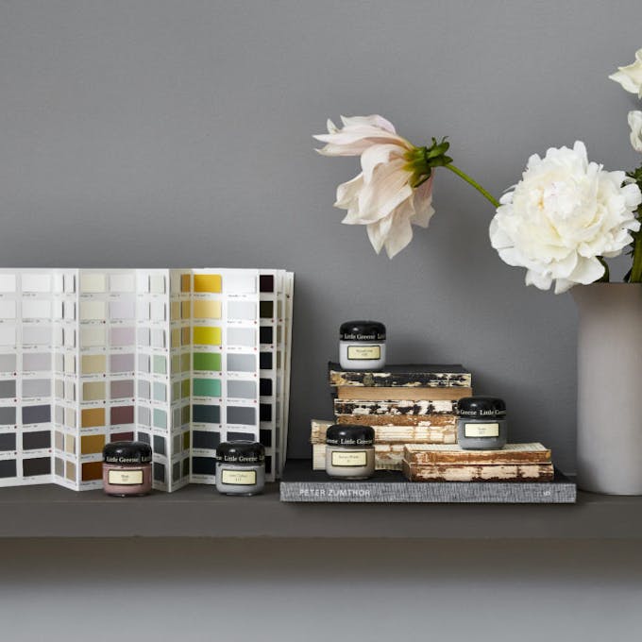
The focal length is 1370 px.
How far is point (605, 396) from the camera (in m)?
1.427
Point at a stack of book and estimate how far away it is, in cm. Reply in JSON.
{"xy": [396, 408], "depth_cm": 145.5}
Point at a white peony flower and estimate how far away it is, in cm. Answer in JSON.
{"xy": [380, 181], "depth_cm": 143.8}
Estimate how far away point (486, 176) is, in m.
1.584
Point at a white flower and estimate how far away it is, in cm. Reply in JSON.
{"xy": [565, 219], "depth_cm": 132.3}
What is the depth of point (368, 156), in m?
1.412
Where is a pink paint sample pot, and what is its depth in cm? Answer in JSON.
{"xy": [126, 468], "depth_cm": 140.2}
